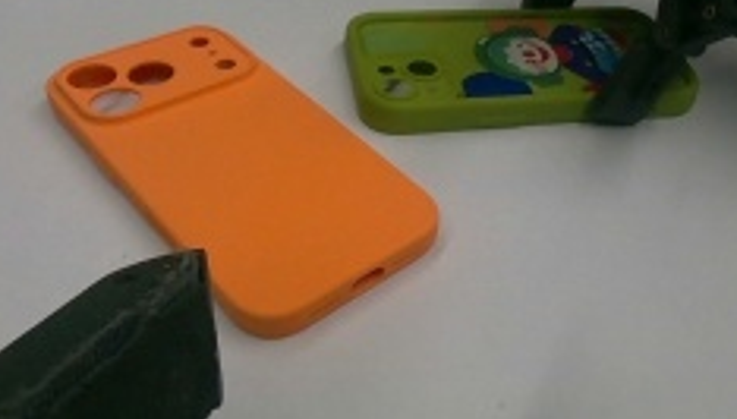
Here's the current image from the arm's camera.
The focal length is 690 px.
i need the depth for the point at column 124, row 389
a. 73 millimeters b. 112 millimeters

a. 73 millimeters

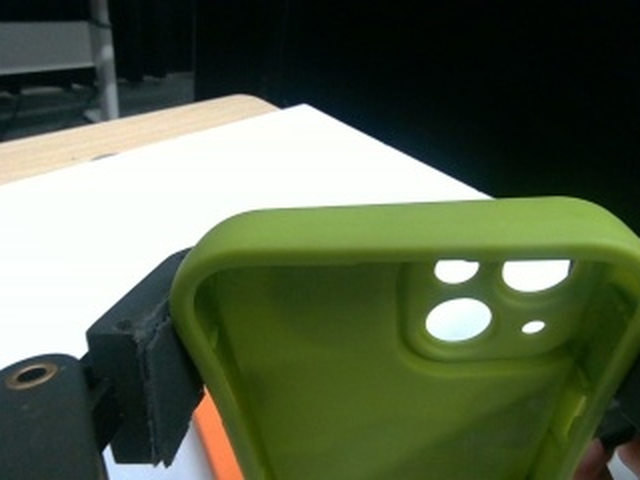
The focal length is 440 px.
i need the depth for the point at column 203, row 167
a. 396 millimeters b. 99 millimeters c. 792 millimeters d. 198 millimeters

a. 396 millimeters

